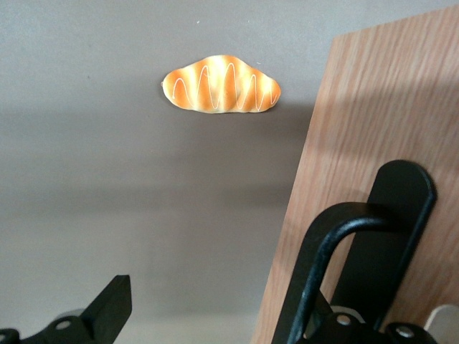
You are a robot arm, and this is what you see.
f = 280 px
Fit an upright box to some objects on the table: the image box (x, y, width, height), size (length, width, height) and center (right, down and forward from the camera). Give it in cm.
toy bread: [161, 55, 120, 58]; [13.0, 5.9, 3.8]; [-0.8, -10.0, 31.9] cm

